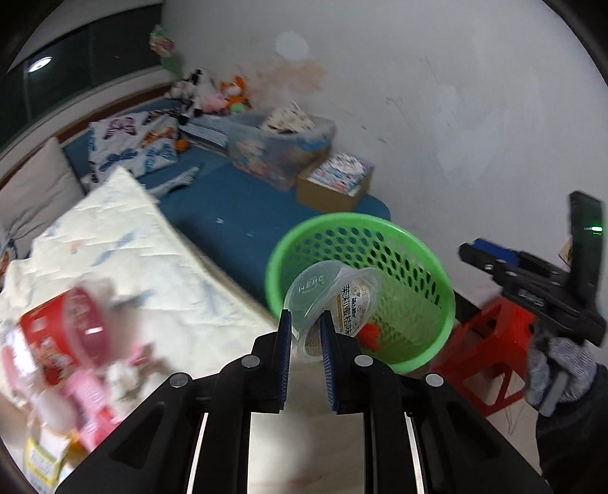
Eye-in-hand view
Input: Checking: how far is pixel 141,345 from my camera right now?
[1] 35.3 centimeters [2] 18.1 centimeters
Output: [2] 18.1 centimeters
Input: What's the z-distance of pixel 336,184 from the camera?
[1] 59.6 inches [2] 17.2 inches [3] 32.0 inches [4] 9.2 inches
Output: [3] 32.0 inches
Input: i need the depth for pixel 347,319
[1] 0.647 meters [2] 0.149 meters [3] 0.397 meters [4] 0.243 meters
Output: [2] 0.149 meters
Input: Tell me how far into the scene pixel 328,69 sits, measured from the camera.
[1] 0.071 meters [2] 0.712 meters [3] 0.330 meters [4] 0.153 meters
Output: [2] 0.712 meters
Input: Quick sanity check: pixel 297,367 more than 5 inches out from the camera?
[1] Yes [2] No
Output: [1] Yes
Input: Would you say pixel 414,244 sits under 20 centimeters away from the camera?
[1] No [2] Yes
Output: [1] No
